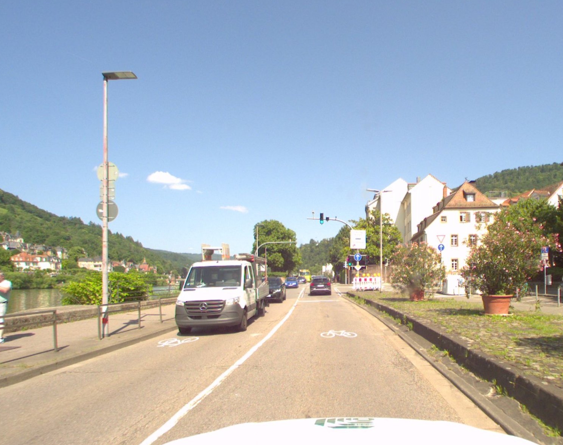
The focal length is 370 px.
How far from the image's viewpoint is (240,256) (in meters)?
13.5

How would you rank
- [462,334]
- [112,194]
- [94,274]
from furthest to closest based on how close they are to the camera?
[94,274], [112,194], [462,334]

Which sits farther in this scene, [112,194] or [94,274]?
[94,274]

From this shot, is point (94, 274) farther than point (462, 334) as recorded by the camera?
Yes

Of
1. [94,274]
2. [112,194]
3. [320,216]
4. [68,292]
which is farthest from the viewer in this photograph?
[320,216]

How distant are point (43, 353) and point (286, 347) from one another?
5031mm

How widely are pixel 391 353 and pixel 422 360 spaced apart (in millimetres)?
739

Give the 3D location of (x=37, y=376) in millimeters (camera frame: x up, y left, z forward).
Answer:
(-2655, 4147, 6724)

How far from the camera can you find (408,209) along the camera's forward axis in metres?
62.4

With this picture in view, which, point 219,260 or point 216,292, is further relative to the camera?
point 219,260

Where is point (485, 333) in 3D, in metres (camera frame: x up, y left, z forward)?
(-1.97, -3.74, 6.01)

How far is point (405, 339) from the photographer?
8.08 m

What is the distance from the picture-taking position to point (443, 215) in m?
46.2

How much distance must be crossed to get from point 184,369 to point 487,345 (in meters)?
5.10

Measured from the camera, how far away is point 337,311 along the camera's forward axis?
1589cm

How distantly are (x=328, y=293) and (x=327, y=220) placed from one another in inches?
247

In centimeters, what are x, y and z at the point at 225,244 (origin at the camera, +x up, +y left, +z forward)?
(-86, 205, 1461)

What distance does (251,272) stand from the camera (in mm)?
13749

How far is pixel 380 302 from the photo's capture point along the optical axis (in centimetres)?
1475

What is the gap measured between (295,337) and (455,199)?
145 feet

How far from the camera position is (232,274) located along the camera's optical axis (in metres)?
13.4

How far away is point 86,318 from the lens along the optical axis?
1447cm

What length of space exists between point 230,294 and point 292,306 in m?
8.67
